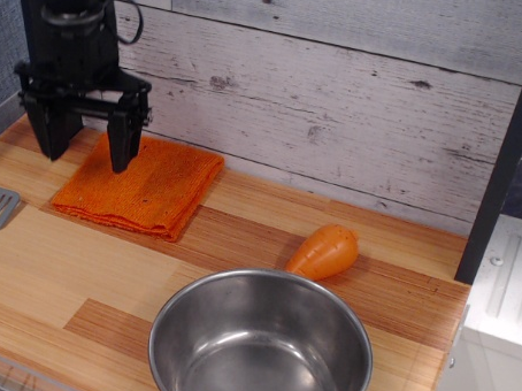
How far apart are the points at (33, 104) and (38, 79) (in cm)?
2.1
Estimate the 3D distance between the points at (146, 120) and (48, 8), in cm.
9.4
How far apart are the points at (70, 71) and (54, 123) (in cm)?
5.7
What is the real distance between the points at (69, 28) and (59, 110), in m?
0.08
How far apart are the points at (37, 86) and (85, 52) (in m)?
0.06
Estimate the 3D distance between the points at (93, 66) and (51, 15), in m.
0.04
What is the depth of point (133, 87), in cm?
46.4
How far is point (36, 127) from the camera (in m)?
0.51
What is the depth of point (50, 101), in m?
0.50
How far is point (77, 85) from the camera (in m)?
0.47
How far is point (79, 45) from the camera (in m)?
0.45
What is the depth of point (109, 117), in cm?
47.4
